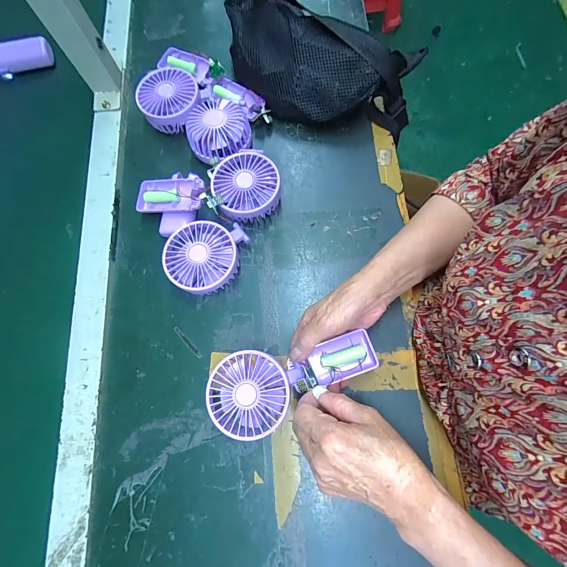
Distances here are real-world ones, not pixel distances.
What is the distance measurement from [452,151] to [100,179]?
1.491 metres

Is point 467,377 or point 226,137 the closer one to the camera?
point 467,377

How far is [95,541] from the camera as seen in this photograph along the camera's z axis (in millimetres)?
321

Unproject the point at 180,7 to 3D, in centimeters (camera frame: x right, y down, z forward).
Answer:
(-17.6, -47.4, 51.8)

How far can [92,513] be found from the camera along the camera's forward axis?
0.327 meters

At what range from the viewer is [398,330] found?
1.179 ft

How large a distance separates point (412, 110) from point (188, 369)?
151.8 centimetres

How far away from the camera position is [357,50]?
37.3 centimetres

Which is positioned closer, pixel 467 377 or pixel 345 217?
pixel 467 377

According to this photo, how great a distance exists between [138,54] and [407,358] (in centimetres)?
62.8

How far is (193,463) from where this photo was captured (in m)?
0.336

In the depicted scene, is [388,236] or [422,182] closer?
[388,236]

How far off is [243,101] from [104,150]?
0.216 metres

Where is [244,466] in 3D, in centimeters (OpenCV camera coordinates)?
(-4.3, 20.1, 33.2)

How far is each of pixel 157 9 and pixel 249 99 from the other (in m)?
0.279

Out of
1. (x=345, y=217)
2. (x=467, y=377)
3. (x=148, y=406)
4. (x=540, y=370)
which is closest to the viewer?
(x=540, y=370)

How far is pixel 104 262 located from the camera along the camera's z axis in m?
0.399

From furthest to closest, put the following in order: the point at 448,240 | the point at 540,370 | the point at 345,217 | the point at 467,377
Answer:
the point at 345,217 > the point at 448,240 > the point at 467,377 > the point at 540,370

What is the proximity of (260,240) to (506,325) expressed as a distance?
28.3 cm

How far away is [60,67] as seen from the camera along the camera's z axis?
0.520 meters

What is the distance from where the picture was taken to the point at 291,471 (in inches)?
12.87

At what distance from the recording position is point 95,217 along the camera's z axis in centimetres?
41.5

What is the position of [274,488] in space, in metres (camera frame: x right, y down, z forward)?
(-0.009, 0.219, 0.323)
